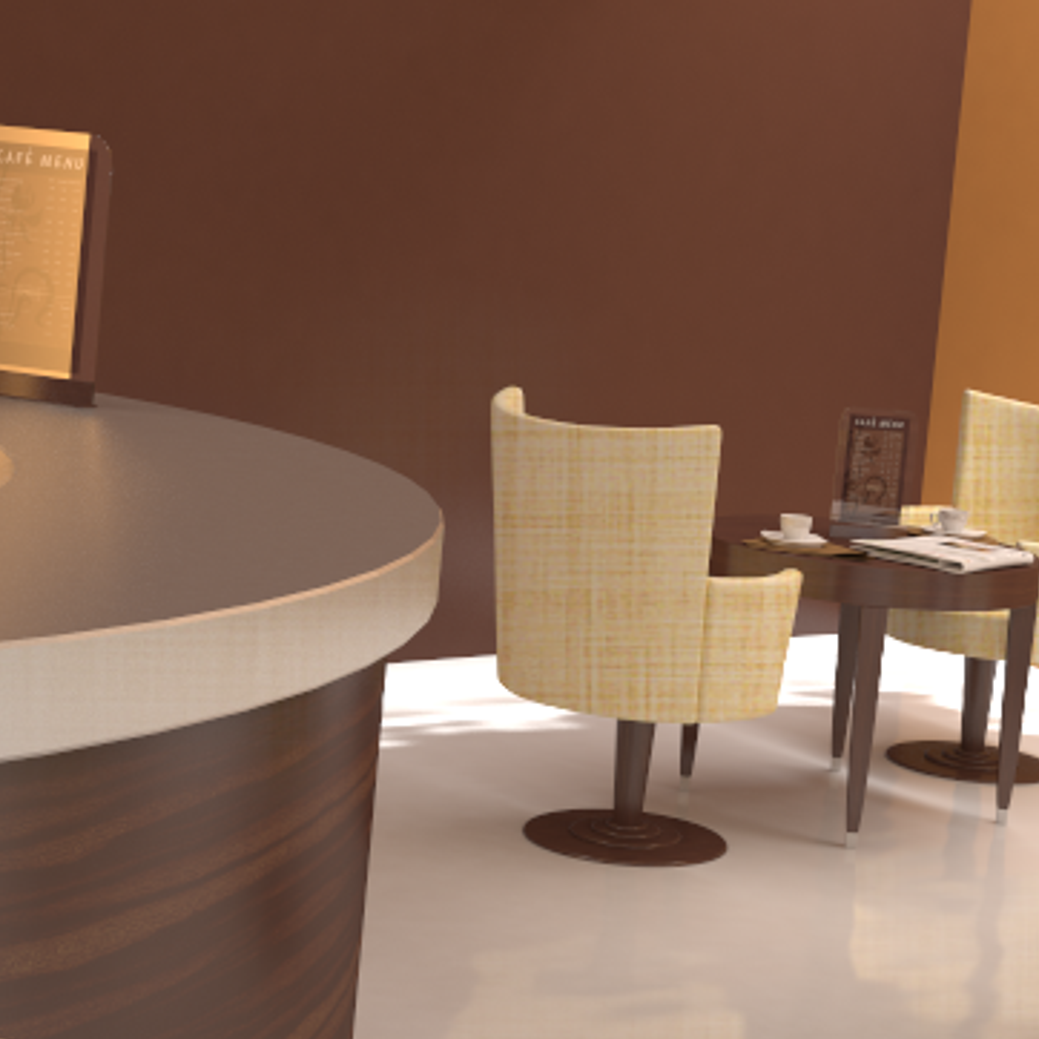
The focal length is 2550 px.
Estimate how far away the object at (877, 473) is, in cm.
646.9
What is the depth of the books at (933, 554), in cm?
623.2
